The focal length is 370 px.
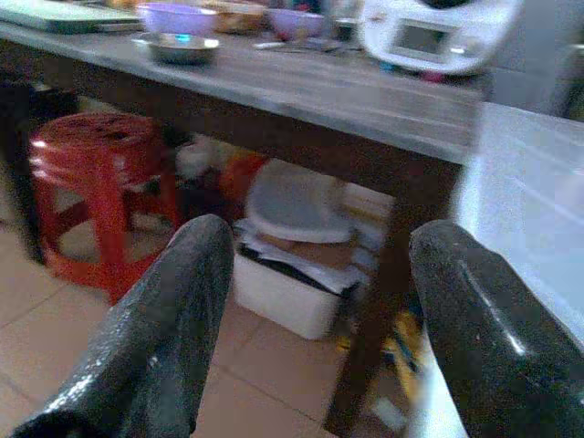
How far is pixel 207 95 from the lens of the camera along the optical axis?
1.791 feet

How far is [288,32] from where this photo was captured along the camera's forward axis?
3.135 feet

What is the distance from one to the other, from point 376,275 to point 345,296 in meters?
0.353

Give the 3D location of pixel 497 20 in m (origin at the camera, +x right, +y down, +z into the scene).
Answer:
(0.398, -0.370, 0.710)

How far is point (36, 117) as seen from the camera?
1014mm

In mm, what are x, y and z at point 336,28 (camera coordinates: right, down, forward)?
(120, -489, 981)

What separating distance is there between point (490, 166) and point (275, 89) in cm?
29.5

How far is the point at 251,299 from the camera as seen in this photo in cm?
104.9

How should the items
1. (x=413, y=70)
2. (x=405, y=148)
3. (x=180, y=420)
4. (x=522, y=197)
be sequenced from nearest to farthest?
(x=180, y=420), (x=522, y=197), (x=405, y=148), (x=413, y=70)

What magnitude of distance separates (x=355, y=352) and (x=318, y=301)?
0.258 m

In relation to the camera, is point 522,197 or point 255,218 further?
point 255,218

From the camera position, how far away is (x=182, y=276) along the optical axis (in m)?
0.071

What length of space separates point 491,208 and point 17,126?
3.640ft

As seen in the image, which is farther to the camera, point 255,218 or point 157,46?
point 255,218

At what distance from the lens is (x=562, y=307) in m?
0.193

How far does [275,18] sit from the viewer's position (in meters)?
0.953

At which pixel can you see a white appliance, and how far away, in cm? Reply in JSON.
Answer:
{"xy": [429, 37], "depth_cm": 74.6}

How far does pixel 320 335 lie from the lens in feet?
3.298
